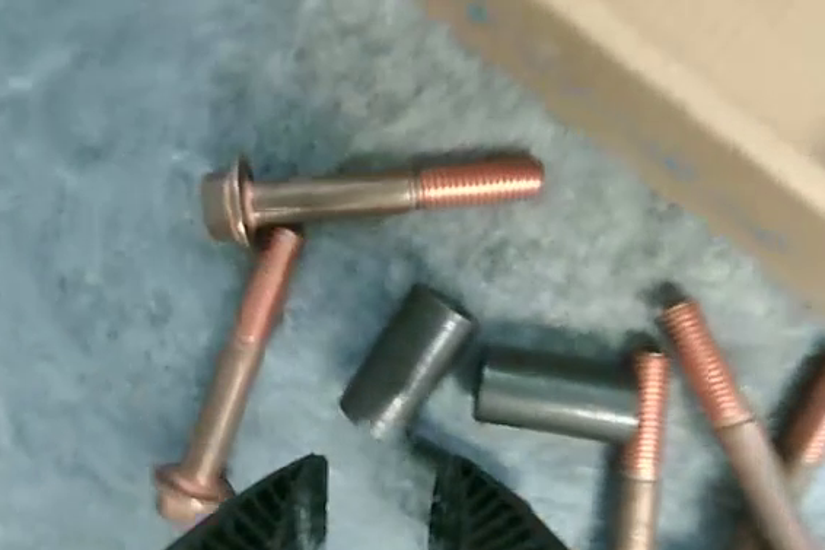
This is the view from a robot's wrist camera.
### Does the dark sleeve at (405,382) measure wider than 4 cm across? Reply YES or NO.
NO

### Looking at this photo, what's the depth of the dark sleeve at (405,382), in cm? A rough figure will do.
approximately 14 cm

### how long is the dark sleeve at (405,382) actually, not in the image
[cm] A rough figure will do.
approximately 3 cm

